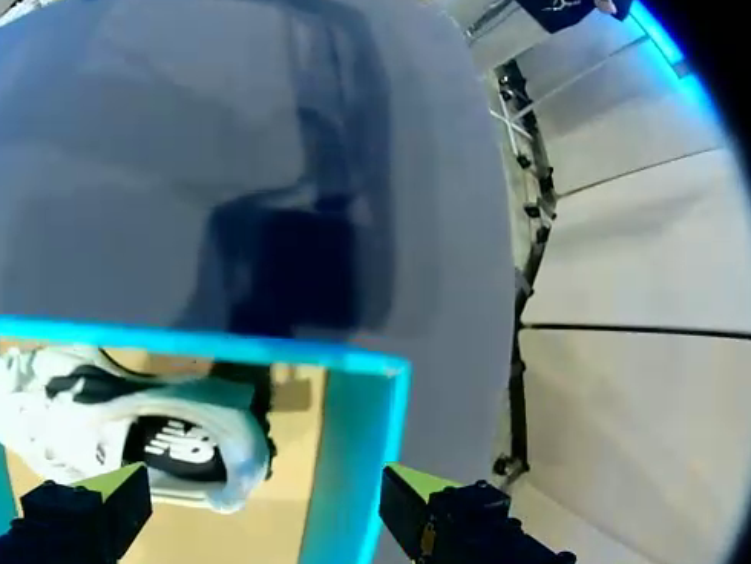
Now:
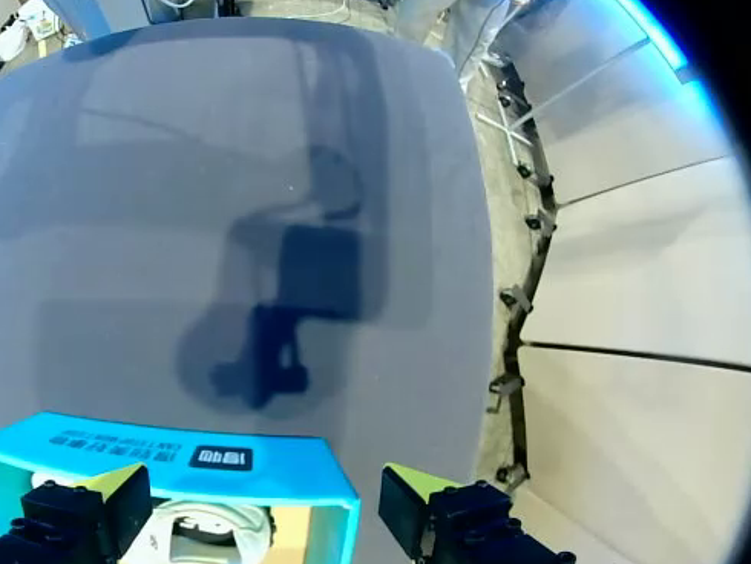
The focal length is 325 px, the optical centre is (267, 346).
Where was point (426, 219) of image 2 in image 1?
[437, 134]
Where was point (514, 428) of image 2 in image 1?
[513, 416]
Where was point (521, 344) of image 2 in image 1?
[522, 327]
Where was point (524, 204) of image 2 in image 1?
[524, 193]
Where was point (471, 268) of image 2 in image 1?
[485, 186]
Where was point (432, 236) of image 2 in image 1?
[444, 149]
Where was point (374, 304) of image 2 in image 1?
[389, 199]
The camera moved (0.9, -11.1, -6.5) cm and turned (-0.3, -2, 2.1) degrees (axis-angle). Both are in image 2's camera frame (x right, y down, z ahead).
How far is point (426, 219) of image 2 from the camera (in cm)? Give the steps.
In image 1: (437, 134)
Lens distortion: too large to triangulate
Depth ≈ 35.3 cm
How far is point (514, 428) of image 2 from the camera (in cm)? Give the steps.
In image 1: (513, 416)
Lens distortion: too large to triangulate
Depth ≈ 118.1 cm
